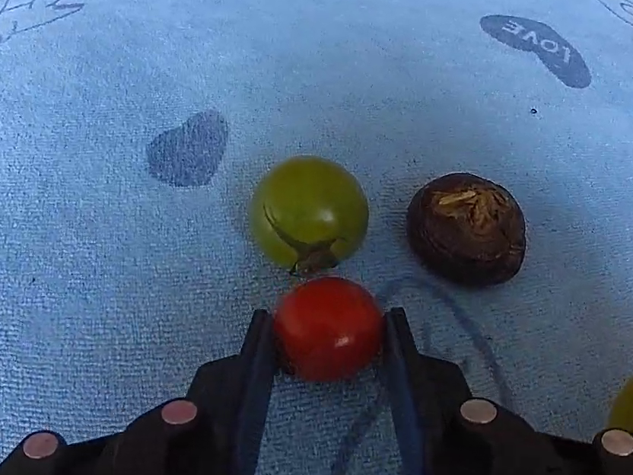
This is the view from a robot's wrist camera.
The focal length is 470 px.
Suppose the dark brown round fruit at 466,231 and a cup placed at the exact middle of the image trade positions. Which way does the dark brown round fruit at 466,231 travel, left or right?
left

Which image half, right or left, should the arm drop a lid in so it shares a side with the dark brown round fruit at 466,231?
right

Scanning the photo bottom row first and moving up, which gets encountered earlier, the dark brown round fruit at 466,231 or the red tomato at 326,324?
the red tomato

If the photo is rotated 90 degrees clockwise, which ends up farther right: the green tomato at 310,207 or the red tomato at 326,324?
the green tomato

